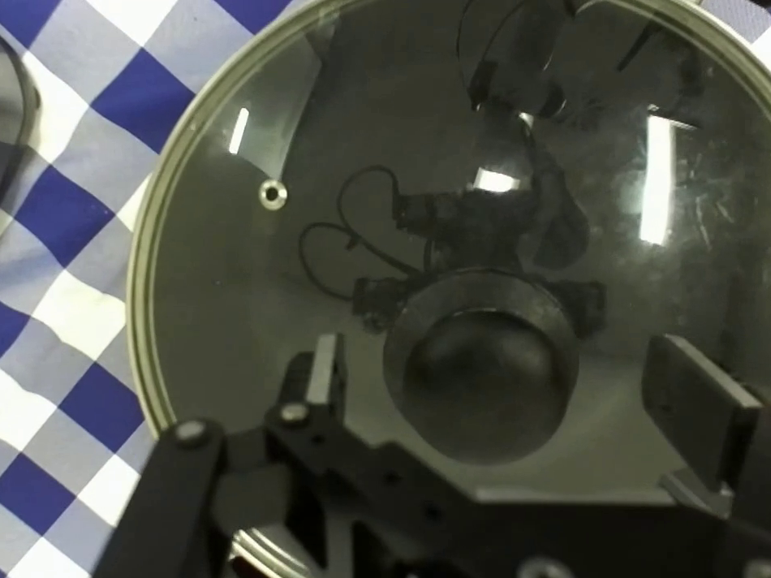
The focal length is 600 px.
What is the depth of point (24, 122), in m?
0.298
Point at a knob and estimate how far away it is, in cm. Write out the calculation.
Pixel: (486, 381)
Edges: (448, 456), (509, 273)
Size in pixels = √((509 - 448)² + (456 - 273)²) = 193 px
Actual size ≈ 5.6 cm
Depth = focal length × actual size / size in pixels = 600 × 5.6 / 193 = 17.4 cm
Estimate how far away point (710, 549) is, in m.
0.085
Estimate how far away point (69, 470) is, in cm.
35.9
